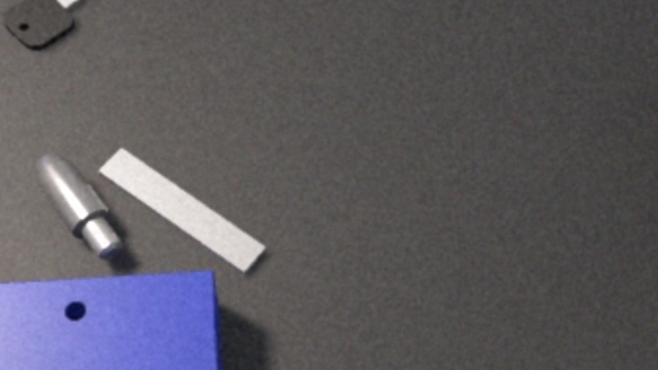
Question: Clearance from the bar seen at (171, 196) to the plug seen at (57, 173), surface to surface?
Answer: approx. 7 millimeters

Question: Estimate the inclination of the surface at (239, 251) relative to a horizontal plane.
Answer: approx. 1°

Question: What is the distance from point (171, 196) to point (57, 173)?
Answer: approx. 40 millimeters

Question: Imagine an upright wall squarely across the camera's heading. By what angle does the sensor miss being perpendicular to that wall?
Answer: approx. 30°

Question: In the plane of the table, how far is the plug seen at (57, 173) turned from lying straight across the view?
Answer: approx. 54°

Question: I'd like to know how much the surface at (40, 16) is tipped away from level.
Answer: approx. 1°

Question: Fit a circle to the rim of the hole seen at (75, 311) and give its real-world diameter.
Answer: approx. 7 millimeters

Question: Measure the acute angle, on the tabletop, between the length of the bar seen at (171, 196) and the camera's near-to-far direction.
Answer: approx. 58°

